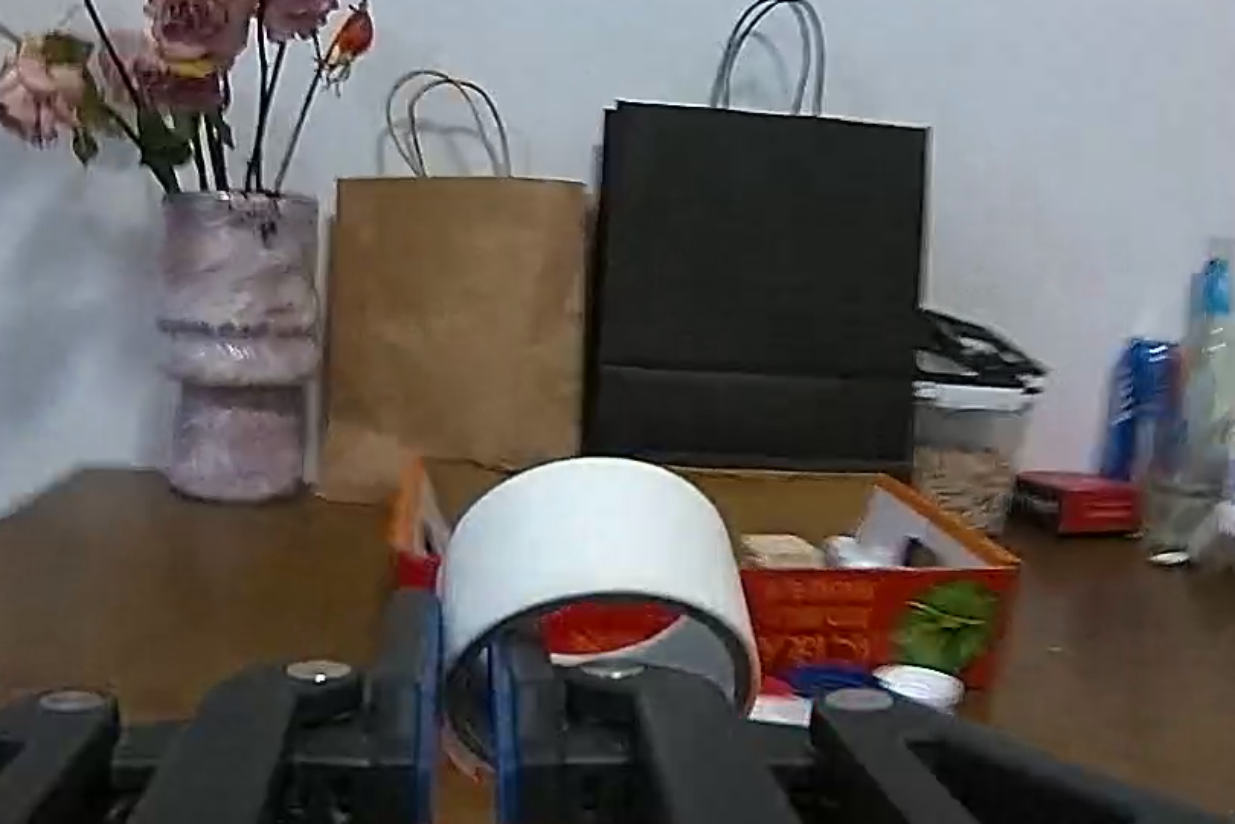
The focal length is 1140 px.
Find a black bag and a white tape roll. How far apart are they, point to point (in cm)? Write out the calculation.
Black bag: at (757, 247), depth ≈ 84.3 cm
White tape roll: at (587, 530), depth ≈ 14.5 cm
Gap across the image ≈ 22.3 cm
Depth gap = 84.3 - 14.5 = 69.8 cm
Total distance = √(gap across the image² + depth gap²) = √(22.3² + 69.8²) = 73.3 cm
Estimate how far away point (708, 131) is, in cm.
84.2
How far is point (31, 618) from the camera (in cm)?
59.9
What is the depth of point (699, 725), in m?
0.094
